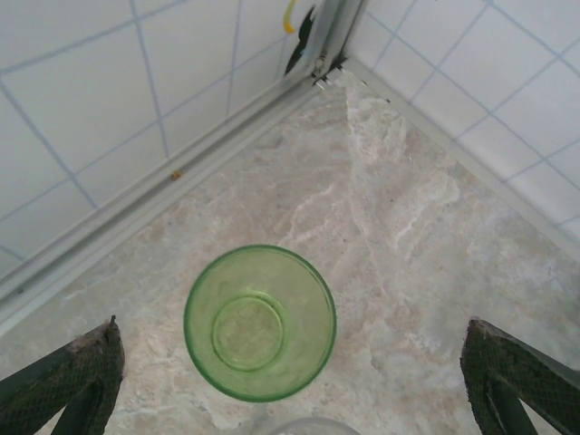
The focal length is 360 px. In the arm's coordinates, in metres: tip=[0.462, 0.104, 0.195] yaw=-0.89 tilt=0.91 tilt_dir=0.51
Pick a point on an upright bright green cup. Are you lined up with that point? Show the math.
Upright bright green cup: pixel (260, 322)
Going straight down, the gripper lands at: (237, 362)
Gap right in the picture ≈ 0.017 m
Gap up in the picture ≈ 0.030 m
Picture right, in the arm's axes = (cos(yaw), sin(yaw)) = (cos(-0.89), sin(-0.89)) = (0.629, -0.777)
Picture up, in the arm's axes = (-sin(yaw), cos(yaw)) = (0.777, 0.629)
Move = gap right × picture right + gap up × picture up = 0.017 × (0.629, -0.777) + 0.030 × (0.777, 0.629) = (0.034, 0.006) m
Goal = tip + move = (0.462, 0.104) + (0.034, 0.006) = (0.496, 0.110) m
Distance to move = √(0.034² + 0.006²) = 0.035 m
Lined up (within 0.02 m)? 0.035 ≥ 0.02, so no
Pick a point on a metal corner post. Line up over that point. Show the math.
Metal corner post: pixel (331, 36)
Going straight down, the gripper lands at: (237, 362)
Gap right in the picture ≈ 0.086 m
Gap up in the picture ≈ 0.347 m
Picture right, in the arm's axes = (cos(yaw), sin(yaw)) = (cos(-0.89), sin(-0.89)) = (0.629, -0.777)
Picture up, in the arm's axes = (-sin(yaw), cos(yaw)) = (0.777, 0.629)
Move = gap right × picture right + gap up × picture up = 0.086 × (0.629, -0.777) + 0.347 × (0.777, 0.629) = (0.324, 0.151) m
Goal = tip + move = (0.462, 0.104) + (0.324, 0.151) = (0.786, 0.255) m
Distance to move = √(0.324² + 0.151²) = 0.357 m
Already lined up (within 0.02 m)? 0.357 ≥ 0.02, so no
